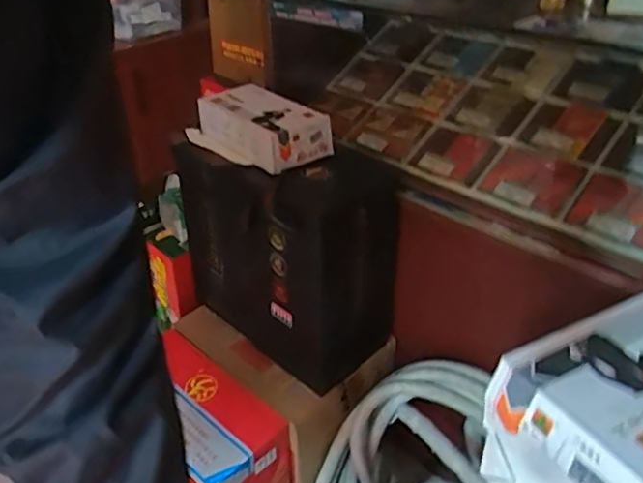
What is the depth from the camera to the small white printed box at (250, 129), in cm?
98.0
